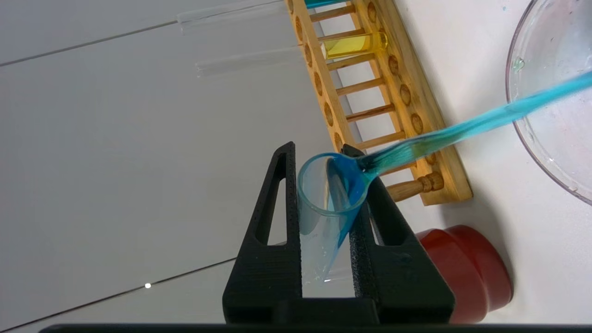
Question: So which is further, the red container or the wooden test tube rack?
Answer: wooden test tube rack

